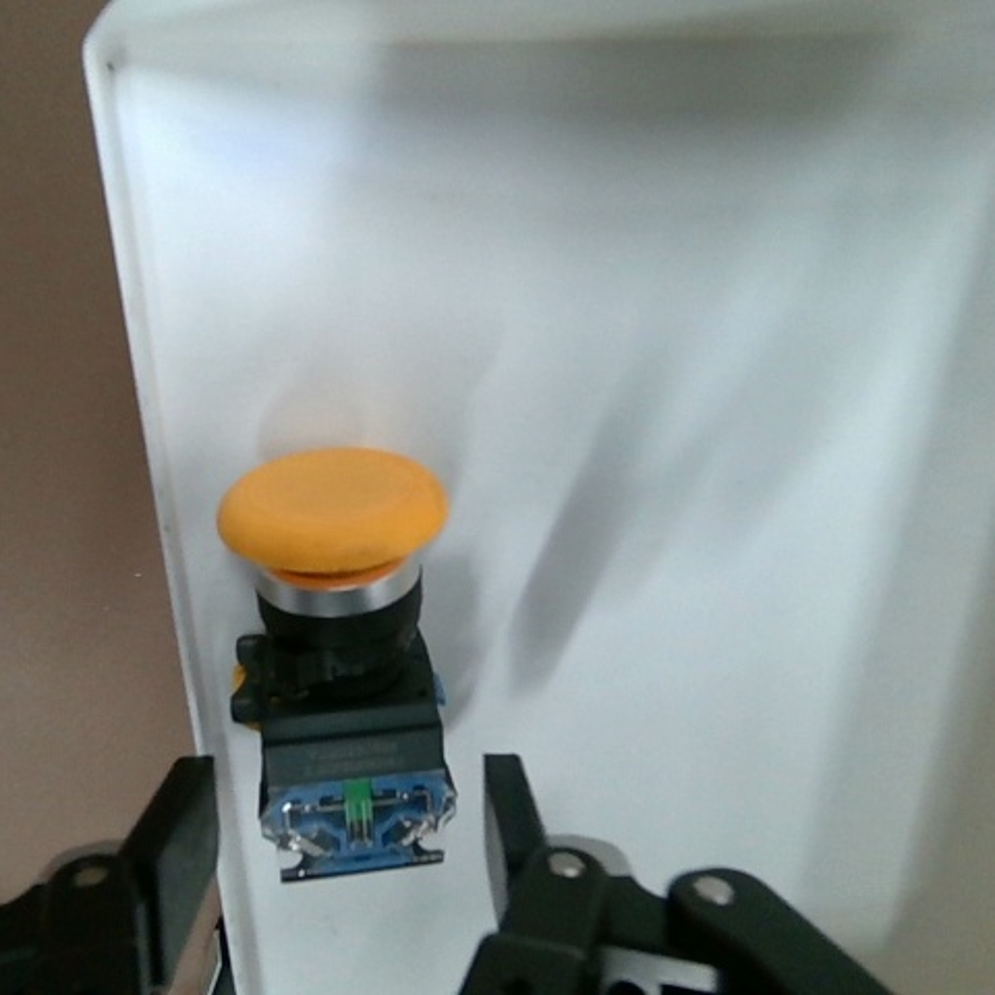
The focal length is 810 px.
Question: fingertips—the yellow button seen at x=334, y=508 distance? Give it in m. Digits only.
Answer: 0.080

